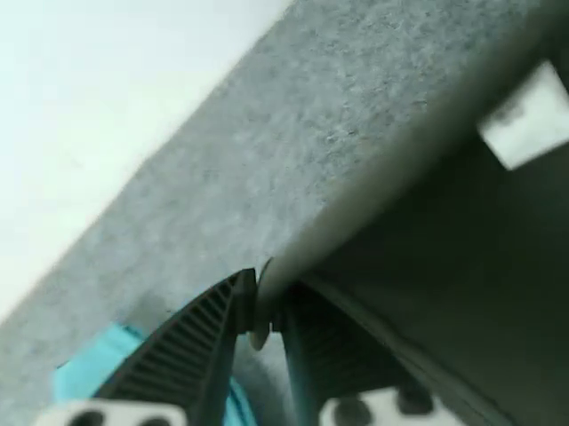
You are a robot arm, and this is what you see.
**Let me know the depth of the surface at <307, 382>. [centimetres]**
8.5 centimetres

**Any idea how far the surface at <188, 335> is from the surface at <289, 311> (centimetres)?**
3.0 centimetres

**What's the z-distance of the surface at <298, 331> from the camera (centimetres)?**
10.5 centimetres

